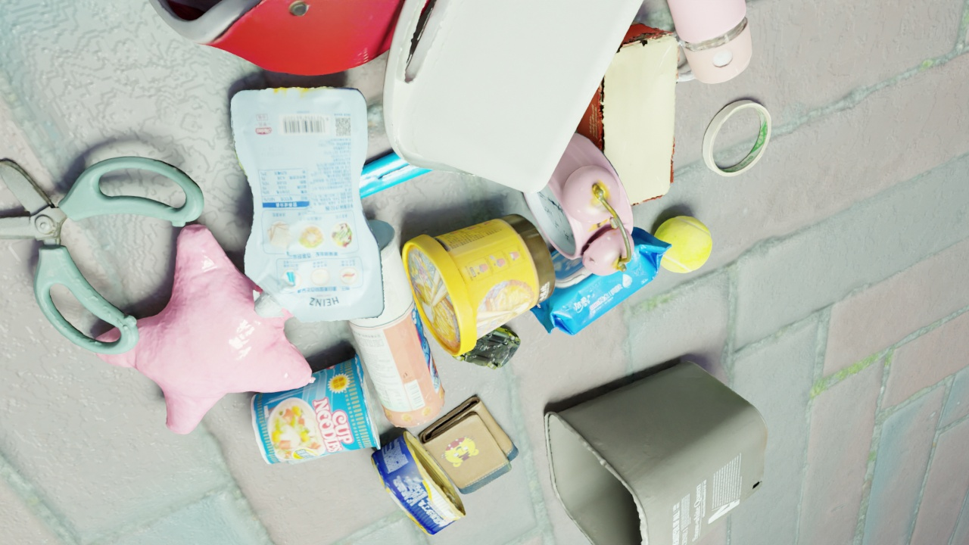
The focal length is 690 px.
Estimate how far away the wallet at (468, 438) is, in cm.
84.3
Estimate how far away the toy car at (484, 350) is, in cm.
76.6
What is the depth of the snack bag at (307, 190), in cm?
56.7
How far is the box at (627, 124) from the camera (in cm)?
67.3
